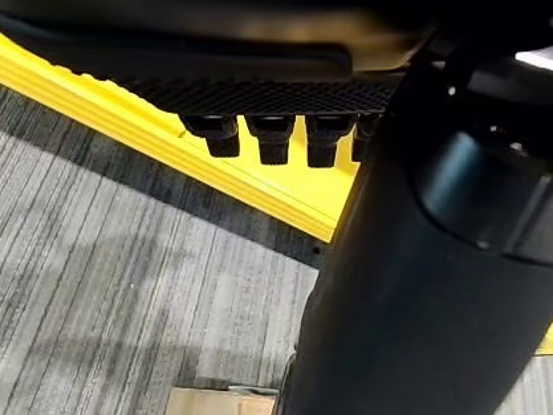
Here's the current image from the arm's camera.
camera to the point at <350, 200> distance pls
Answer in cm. Approximately 8.6 cm.
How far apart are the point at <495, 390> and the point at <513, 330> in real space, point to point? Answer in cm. It comes to 1.5 cm.
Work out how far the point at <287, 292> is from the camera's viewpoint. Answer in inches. Maybe 26.8 in.
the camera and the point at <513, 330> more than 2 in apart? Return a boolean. true
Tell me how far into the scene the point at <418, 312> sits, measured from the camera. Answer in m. Estimated at 0.075 m.
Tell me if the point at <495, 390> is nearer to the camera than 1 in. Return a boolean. false
